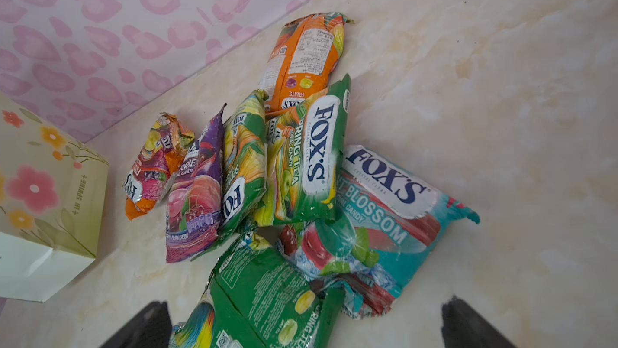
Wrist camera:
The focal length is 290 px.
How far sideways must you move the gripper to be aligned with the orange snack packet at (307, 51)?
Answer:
right 0.3 cm
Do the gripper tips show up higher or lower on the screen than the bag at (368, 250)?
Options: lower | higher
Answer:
lower
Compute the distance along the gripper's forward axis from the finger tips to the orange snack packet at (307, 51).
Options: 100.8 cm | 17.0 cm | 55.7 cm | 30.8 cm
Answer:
30.8 cm
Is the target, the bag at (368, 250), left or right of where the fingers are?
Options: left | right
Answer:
right
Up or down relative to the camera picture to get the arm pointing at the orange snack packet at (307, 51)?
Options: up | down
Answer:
up
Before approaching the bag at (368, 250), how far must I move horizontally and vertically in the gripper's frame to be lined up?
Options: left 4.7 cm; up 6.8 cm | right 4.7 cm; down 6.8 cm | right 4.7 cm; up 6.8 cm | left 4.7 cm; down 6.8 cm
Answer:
right 4.7 cm; down 6.8 cm
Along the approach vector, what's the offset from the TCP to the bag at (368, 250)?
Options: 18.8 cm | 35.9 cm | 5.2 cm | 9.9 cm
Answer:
9.9 cm
